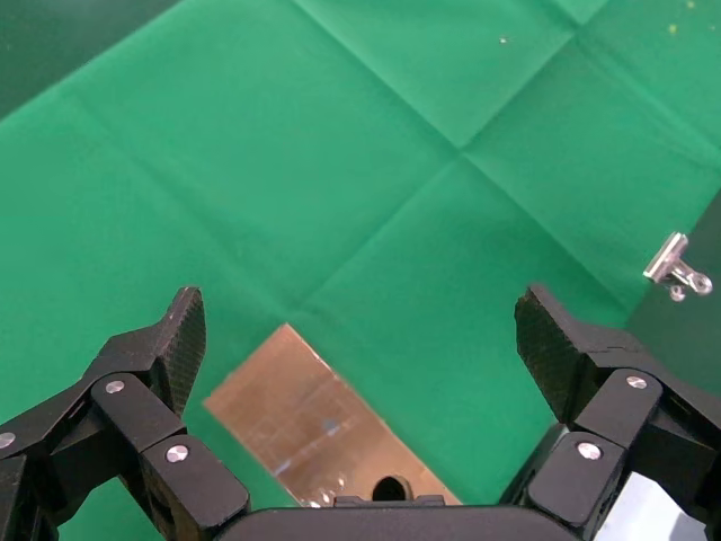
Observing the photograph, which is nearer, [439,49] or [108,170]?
[108,170]

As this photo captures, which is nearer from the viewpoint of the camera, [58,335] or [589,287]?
[58,335]

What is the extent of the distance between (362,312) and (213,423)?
17.0 cm

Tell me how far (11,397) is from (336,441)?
0.884ft

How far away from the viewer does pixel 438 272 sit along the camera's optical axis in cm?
51.3

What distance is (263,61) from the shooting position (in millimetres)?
505

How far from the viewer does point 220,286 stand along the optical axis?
17.40 inches

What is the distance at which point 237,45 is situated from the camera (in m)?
0.50

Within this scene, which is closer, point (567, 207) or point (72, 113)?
point (72, 113)

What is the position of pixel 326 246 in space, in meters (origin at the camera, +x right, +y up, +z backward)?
(-0.035, 0.024, -0.482)

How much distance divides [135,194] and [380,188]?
0.24 meters

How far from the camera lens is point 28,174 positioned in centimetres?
41.1

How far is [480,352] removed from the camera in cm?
50.7

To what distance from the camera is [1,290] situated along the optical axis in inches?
15.18

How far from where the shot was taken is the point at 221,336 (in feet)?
1.42

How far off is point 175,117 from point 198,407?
27.3cm

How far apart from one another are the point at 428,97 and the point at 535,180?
15.5 cm

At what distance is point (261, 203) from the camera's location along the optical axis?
18.58 inches

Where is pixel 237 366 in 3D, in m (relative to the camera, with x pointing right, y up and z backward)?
(-0.111, -0.086, -0.431)

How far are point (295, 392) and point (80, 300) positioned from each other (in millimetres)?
202

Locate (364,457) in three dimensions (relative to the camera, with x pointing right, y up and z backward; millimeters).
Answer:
(3, -166, -435)
